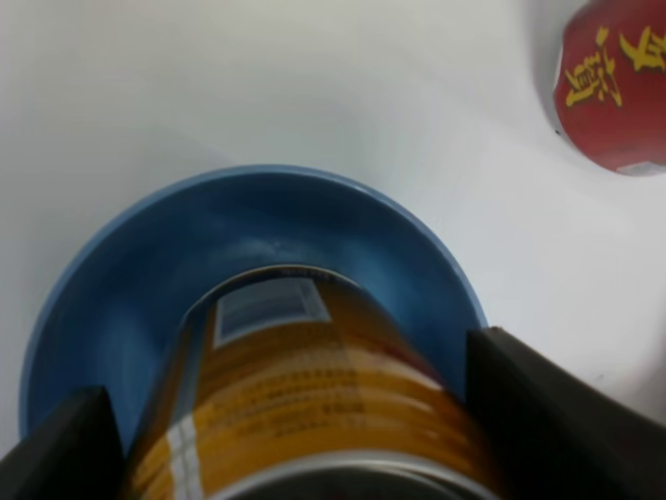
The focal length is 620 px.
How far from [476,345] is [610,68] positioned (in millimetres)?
88

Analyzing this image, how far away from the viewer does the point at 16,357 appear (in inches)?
6.75

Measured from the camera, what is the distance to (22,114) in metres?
0.174

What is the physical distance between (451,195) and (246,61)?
71 mm

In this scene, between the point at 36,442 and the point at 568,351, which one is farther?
the point at 568,351

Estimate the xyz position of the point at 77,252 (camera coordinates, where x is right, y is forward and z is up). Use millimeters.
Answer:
(-69, 174, 0)

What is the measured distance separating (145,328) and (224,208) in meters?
0.039

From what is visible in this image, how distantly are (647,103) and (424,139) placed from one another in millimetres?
59

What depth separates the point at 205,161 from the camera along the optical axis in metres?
0.178

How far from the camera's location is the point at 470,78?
0.188 m

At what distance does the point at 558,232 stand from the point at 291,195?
81 mm

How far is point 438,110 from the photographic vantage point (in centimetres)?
18.6

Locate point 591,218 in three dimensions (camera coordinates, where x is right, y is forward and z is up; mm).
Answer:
(78, 189, 11)

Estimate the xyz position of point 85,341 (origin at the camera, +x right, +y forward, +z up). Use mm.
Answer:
(-63, 162, -22)

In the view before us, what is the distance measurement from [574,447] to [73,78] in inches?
6.19

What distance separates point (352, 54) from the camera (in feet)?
0.604

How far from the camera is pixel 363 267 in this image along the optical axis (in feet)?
0.587

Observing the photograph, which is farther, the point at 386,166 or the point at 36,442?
the point at 386,166

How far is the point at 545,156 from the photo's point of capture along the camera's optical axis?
0.189 m

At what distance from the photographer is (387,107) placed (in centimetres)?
18.5
